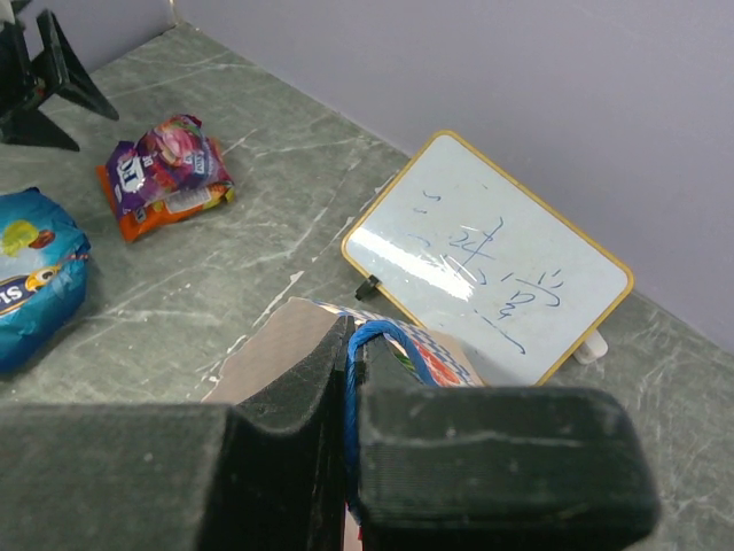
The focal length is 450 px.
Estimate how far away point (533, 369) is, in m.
0.52
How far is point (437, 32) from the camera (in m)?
0.56
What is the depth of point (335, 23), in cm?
64.1
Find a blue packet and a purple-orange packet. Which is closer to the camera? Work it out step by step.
Blue packet: at (44, 249), depth ≈ 51.6 cm
Purple-orange packet: at (174, 160), depth ≈ 57.1 cm
Comparison: 51.6 < 57.1
Closer to the camera: blue packet
